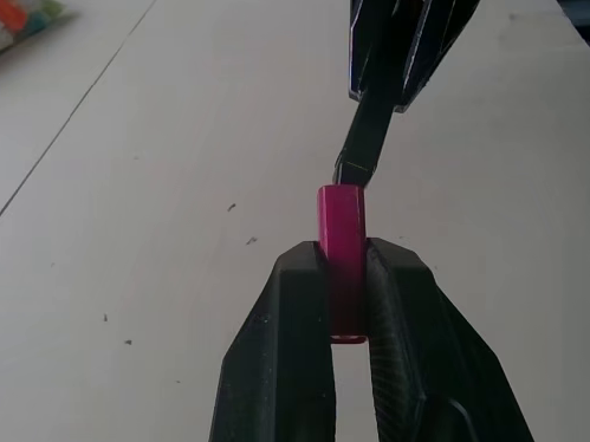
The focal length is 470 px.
Given 10 inches, is the spot at 404,93 nearer the camera than that? Yes or no?
=> Yes.
Say the depth of the spot at 317,283.
=> 3.0 inches.
Ranking the spot at 426,283 and the spot at 569,52 by distance from the camera, which comes out farther?
=> The spot at 569,52.
Camera-to-spot at 141,288 range?
=> 8.9 inches.
